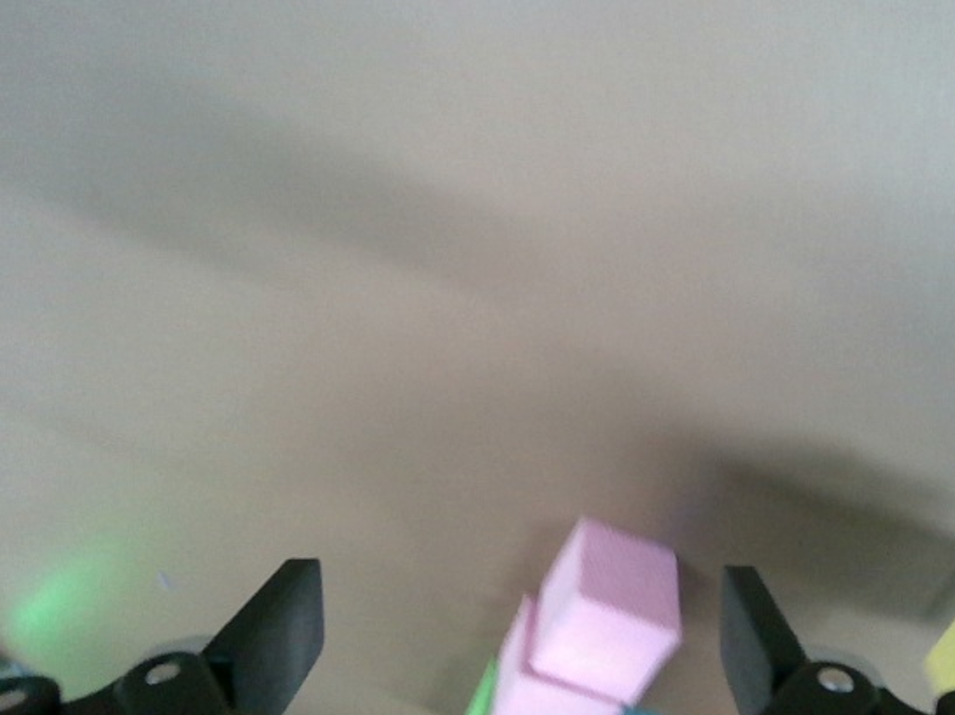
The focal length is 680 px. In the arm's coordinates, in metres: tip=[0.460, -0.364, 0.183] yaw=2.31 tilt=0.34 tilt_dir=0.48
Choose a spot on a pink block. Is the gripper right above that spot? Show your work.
Pink block: pixel (607, 631)
Where the gripper would land: (575, 315)
Offset right in the picture: about 0.017 m
Offset up in the picture: about -0.155 m
Picture right, in the arm's axes = (cos(yaw), sin(yaw)) = (cos(2.31), sin(2.31)) = (-0.674, 0.739)
Picture up, in the arm's axes = (-sin(yaw), cos(yaw)) = (-0.739, -0.674)
Move = offset right * picture right + offset up * picture up = 0.017 * (-0.674, 0.739) + (-0.155) * (-0.739, -0.674) = (0.103, 0.117) m
New position = tip + move = (0.460, -0.364) + (0.103, 0.117) = (0.563, -0.247) m
Distance to move = sqrt(0.103^2 + 0.117^2) = 0.156 m
Lined up (within 0.02 m)? 0.156 >= 0.02, so no
